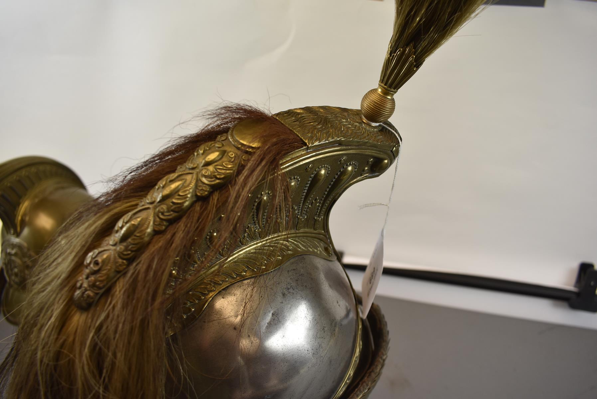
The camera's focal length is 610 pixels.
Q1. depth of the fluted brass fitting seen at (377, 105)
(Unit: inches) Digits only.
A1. 16.7

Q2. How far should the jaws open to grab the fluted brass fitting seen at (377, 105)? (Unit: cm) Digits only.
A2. 2.3

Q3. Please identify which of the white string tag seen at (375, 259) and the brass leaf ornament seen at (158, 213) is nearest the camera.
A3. brass leaf ornament

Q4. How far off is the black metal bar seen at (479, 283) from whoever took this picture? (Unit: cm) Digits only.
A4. 79.7

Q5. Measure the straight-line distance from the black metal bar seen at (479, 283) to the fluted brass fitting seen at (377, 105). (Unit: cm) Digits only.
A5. 45.1

